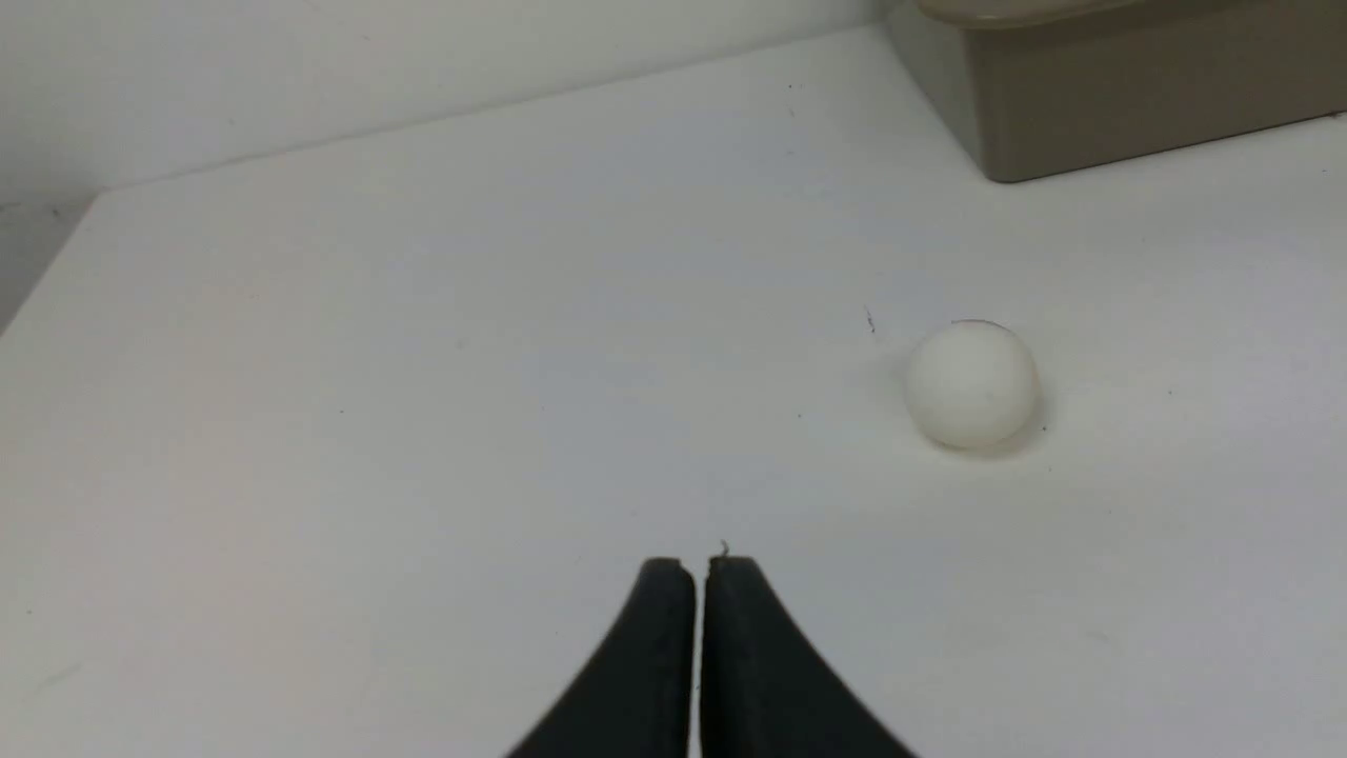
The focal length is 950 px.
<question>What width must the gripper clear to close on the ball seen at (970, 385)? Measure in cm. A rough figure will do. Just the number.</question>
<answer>4</answer>
